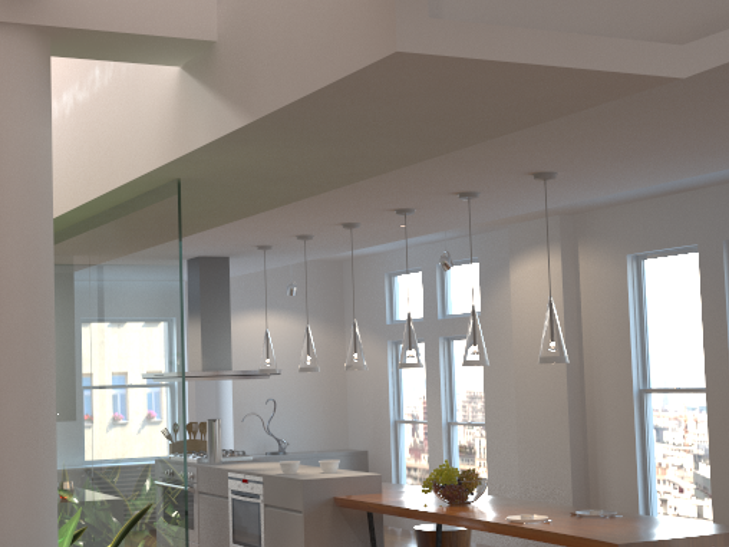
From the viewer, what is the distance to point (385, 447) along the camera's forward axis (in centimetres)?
1270

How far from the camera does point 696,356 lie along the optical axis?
9065mm

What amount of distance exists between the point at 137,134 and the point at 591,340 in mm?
5870

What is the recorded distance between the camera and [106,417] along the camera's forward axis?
18.2 feet

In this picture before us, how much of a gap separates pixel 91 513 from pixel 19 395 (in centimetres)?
223

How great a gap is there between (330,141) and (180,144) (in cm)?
55

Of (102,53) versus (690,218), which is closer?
(102,53)

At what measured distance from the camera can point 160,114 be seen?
450 centimetres

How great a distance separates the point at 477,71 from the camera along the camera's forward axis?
3255 millimetres

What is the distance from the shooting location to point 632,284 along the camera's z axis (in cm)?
954

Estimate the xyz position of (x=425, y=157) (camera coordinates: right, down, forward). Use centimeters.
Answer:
(21, -41, 452)

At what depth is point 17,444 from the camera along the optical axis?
3.63 m

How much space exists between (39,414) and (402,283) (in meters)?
8.99

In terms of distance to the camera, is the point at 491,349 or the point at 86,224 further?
the point at 491,349

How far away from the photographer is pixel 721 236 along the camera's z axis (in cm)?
871

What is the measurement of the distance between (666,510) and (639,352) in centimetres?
115

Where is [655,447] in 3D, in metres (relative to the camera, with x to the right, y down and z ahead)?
(2.10, 1.26, 9.37)

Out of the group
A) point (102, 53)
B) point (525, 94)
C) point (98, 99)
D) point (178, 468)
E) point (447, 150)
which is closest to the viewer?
point (525, 94)

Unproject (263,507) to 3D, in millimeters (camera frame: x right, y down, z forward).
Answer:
(-713, 1642, 8900)

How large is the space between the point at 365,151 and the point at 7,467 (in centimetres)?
160

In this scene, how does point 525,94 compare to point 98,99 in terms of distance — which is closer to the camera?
point 525,94

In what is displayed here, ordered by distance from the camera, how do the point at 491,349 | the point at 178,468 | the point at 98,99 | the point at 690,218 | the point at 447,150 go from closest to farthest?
the point at 447,150, the point at 178,468, the point at 98,99, the point at 690,218, the point at 491,349

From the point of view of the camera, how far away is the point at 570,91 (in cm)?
354
